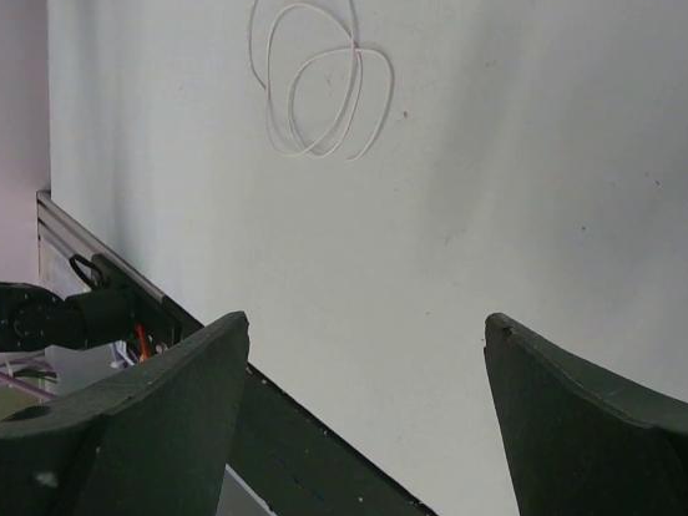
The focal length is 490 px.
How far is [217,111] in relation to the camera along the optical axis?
0.43 metres

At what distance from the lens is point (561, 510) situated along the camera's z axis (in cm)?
8.7

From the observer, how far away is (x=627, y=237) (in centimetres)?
22.5

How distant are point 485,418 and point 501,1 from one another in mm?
235

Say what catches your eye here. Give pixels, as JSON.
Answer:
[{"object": "pale cable", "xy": [320, 85]}]

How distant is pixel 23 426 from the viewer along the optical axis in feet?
0.21

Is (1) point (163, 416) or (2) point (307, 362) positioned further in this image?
(2) point (307, 362)

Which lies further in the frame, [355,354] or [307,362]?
[307,362]

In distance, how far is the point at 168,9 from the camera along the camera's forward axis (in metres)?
0.46

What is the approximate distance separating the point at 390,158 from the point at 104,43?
0.42 metres

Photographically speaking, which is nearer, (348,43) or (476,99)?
(476,99)

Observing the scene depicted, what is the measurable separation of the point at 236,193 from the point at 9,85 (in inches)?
18.40

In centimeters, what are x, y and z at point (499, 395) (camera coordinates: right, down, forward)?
(4.2, 3.8, 13.0)

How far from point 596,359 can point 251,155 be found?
29.6 cm

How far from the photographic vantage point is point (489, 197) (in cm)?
27.0

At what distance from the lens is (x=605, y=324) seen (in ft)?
0.78

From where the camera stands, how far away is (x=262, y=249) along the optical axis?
414 mm

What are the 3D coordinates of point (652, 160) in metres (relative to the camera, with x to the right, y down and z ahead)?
(0.140, -0.045, 0.213)
